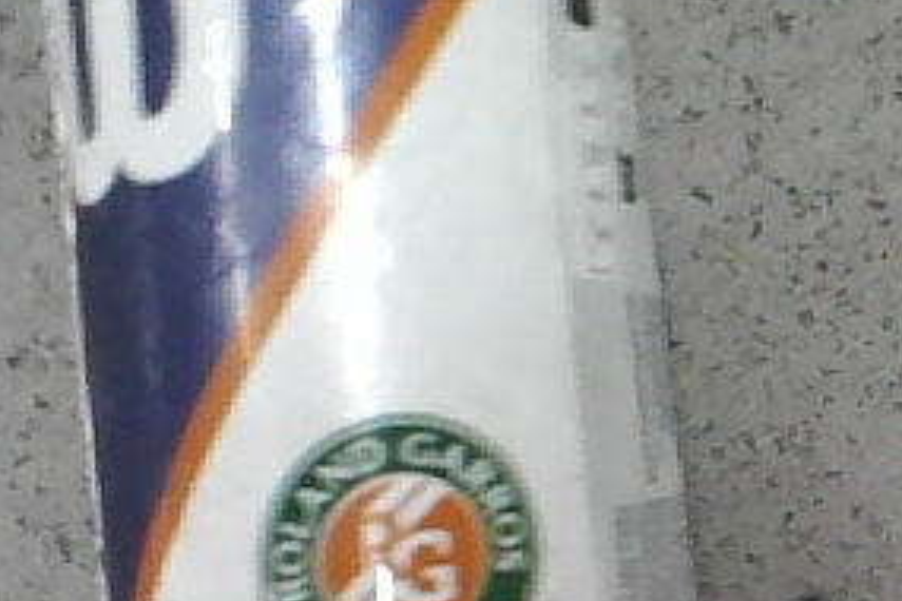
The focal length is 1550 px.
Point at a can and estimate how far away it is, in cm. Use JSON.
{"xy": [343, 86], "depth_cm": 13.5}
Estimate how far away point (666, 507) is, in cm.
15.0
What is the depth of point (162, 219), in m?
0.137
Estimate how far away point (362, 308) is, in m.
0.135
